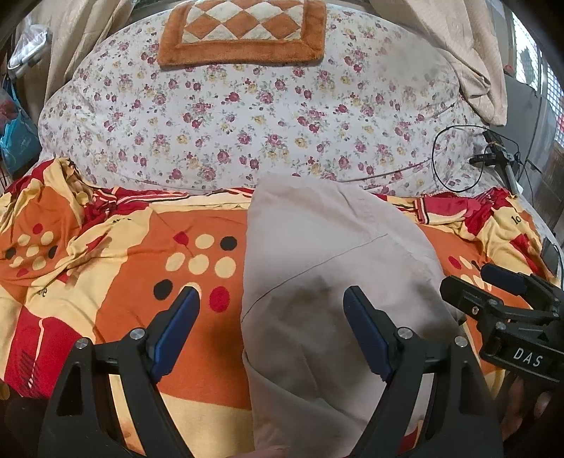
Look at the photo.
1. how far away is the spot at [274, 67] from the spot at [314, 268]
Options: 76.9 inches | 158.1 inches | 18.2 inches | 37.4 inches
18.2 inches
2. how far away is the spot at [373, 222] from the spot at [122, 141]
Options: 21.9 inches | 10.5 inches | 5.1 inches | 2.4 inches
21.9 inches
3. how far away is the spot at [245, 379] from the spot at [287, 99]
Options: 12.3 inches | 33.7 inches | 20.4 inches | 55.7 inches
20.4 inches
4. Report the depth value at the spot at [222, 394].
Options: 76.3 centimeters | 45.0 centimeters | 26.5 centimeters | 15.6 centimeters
15.6 centimeters
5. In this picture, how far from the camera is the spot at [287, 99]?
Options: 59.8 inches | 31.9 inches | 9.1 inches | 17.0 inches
17.0 inches
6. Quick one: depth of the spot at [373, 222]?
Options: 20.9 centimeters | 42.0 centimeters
20.9 centimeters
